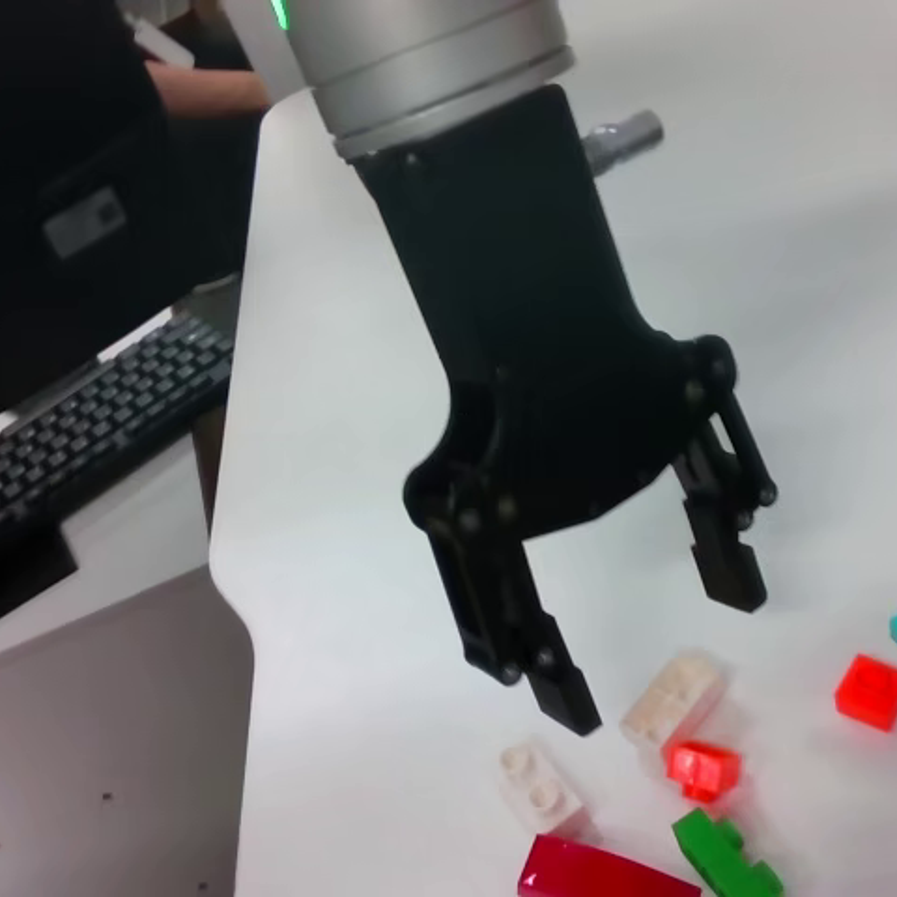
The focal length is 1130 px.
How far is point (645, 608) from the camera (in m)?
0.371
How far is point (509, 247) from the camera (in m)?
0.239
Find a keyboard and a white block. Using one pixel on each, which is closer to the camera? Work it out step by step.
Keyboard: pixel (34, 469), depth ≈ 86.2 cm
White block: pixel (673, 697), depth ≈ 34.0 cm
Comparison: 34.0 < 86.2
Answer: white block
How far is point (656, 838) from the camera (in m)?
0.316
